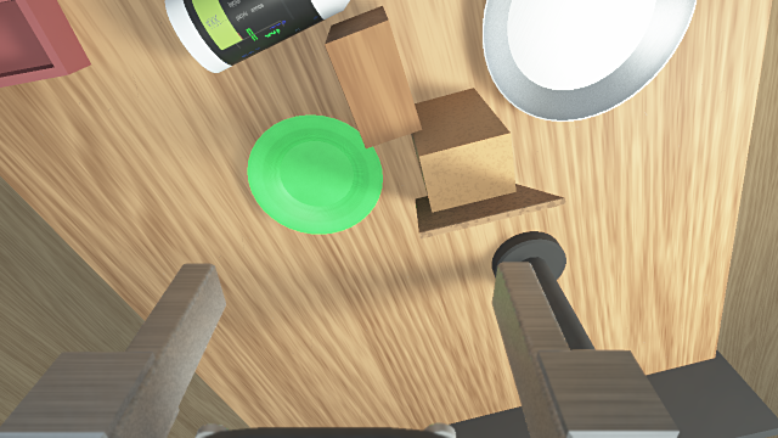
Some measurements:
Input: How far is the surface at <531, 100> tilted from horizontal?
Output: Around 31 degrees
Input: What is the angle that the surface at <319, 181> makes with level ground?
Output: Around 0 degrees
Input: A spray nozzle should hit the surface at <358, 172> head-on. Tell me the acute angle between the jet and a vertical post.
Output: Around 26 degrees
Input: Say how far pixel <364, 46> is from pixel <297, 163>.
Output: Around 17 cm
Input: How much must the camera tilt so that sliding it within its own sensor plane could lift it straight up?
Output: Around 56 degrees
